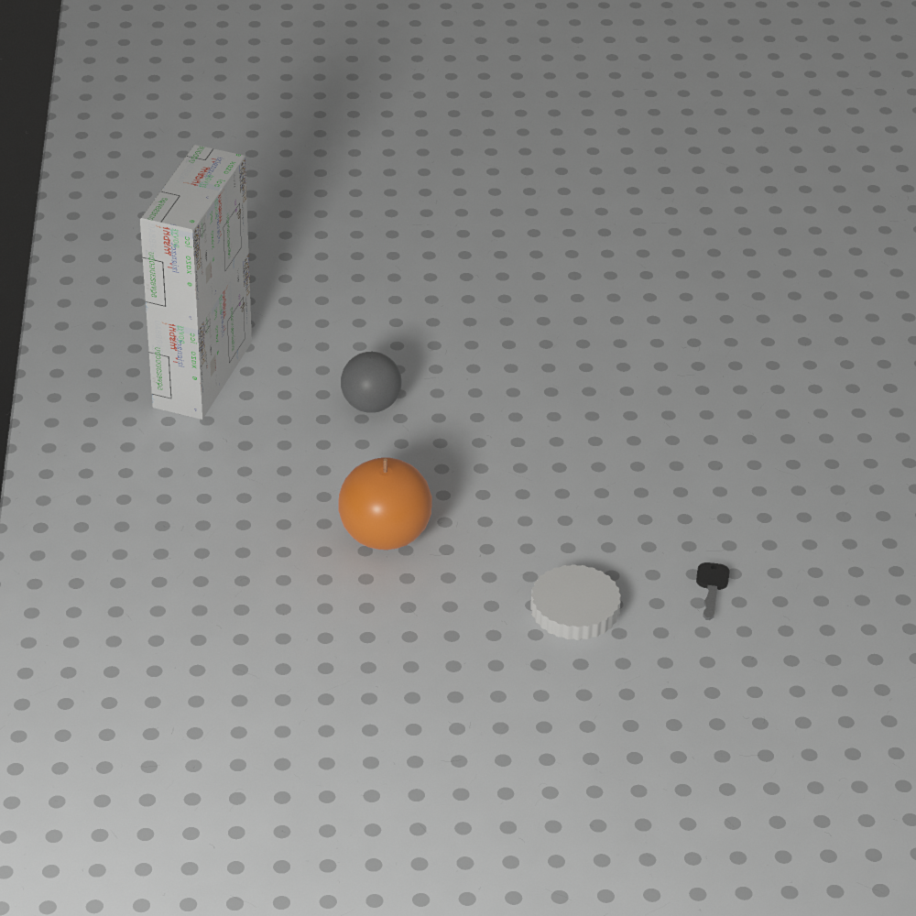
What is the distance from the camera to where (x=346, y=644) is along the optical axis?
5.708ft

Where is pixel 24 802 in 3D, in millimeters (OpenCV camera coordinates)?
(-260, 207, 1633)

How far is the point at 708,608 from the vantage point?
69.56 inches

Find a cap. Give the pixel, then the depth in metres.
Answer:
[575,602], 1.756 metres

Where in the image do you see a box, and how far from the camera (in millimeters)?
[197,280], 1825 millimeters

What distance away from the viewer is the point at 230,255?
6.160 feet

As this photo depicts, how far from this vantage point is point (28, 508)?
6.002 feet

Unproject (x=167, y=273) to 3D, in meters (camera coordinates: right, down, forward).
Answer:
(-0.195, -0.124, 1.825)

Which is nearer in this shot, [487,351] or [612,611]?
[612,611]

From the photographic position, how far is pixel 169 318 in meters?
1.850

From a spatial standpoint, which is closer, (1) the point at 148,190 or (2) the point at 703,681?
(2) the point at 703,681

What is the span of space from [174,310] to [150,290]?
0.069 feet

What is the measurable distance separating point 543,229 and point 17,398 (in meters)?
0.430

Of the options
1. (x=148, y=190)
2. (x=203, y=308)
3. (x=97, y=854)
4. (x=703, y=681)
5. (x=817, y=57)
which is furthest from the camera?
(x=817, y=57)

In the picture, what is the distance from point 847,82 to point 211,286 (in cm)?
65.1

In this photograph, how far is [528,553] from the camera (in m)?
1.807

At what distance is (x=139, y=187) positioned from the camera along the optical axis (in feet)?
6.918

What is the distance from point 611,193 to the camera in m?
2.116

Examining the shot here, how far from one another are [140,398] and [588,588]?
0.366 metres
